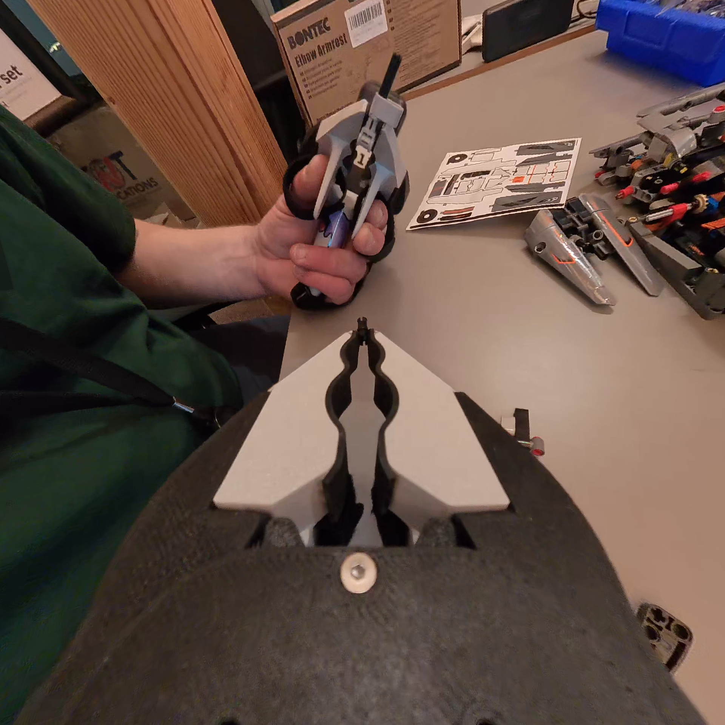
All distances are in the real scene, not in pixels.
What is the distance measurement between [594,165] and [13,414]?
0.499 meters

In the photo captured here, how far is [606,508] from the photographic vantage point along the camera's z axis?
164mm

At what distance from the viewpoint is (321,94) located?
52.3 centimetres

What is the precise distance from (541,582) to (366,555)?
3.0cm

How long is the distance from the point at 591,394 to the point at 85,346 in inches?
13.44

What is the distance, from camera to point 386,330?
27.8 centimetres

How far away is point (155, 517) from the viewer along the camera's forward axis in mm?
61

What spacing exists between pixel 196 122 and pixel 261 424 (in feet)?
2.073

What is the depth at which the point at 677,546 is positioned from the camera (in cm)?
14.9

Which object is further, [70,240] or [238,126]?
[238,126]

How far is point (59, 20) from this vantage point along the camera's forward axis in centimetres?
40.8

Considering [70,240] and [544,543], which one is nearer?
[544,543]

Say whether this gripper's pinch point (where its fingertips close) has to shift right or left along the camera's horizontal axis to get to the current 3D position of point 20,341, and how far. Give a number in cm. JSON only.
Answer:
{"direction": "left", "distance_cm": 18.7}

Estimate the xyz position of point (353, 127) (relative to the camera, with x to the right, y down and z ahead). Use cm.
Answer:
(-0.5, -13.1, 16.9)

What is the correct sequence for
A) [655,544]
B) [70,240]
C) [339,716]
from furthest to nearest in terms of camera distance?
[70,240], [655,544], [339,716]

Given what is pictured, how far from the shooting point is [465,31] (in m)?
0.564

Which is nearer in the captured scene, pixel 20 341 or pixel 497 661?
pixel 497 661

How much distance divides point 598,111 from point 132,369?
0.550 metres

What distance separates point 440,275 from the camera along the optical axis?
29.3 centimetres

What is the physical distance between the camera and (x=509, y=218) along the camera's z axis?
12.04 inches

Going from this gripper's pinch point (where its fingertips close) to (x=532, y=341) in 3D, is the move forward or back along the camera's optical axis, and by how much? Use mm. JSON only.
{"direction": "forward", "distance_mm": 76}

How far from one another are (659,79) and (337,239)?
17.45 inches

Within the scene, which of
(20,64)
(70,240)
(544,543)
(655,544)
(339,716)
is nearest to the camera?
(339,716)

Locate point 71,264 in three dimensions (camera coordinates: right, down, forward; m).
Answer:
(-0.204, -0.069, 0.213)

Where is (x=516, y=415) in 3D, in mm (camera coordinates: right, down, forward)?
(99, 34, 196)

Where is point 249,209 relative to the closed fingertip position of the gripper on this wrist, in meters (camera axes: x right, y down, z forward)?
(-0.228, -0.295, 0.462)

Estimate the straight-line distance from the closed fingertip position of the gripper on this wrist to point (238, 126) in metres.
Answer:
0.577
